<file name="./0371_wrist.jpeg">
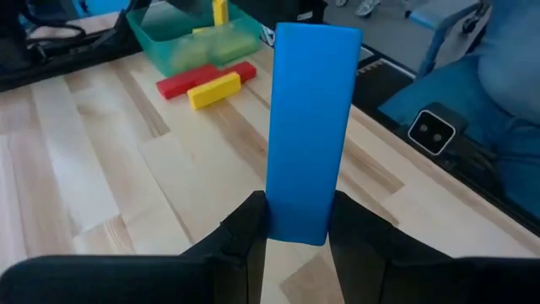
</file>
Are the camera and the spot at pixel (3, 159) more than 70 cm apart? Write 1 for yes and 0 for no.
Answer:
0
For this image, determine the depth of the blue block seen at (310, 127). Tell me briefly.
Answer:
8.4 cm from the camera.
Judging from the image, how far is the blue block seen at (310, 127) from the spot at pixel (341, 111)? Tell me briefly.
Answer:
Roughly 1.0 cm in a straight line.
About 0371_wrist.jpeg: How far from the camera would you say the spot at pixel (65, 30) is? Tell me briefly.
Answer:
About 50.0 cm.
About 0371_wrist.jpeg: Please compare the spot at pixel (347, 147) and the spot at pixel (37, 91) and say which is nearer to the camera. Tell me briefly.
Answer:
Closer: the spot at pixel (347, 147)
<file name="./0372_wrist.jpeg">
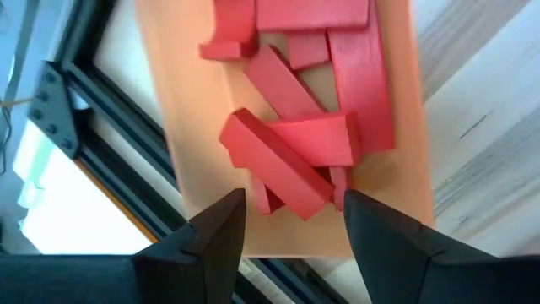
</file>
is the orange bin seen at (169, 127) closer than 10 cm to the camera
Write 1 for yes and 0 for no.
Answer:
0
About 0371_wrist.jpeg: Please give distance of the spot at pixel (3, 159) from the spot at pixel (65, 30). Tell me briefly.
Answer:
Close to 31.1 cm.
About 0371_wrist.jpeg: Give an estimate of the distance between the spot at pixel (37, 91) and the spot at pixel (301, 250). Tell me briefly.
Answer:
About 43.1 cm, straight-line.
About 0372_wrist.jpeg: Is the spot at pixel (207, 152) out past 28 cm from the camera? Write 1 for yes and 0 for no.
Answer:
0
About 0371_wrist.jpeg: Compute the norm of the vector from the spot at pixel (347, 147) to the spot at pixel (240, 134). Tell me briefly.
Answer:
About 13.3 cm apart.
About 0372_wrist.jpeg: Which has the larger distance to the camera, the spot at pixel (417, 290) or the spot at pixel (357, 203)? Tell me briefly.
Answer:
The spot at pixel (357, 203), it's more distant.
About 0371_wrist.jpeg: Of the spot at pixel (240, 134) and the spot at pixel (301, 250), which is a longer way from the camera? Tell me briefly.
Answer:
The spot at pixel (240, 134) is farther.
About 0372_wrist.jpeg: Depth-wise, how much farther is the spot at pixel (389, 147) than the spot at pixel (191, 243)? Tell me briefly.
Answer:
9.9 cm behind.
